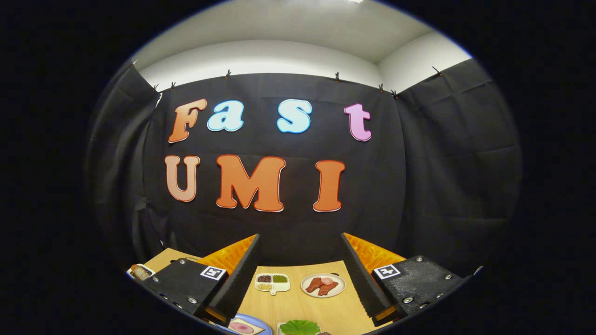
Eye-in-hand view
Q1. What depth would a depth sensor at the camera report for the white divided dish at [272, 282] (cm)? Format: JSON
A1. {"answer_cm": 55.0}

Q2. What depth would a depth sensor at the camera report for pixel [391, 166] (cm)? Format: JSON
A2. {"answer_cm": 90.6}

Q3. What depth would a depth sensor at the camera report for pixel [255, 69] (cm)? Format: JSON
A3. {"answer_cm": 94.6}

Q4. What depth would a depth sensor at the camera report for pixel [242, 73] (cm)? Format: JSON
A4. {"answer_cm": 92.1}

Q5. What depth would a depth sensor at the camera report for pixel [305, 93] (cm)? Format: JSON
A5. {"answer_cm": 85.8}

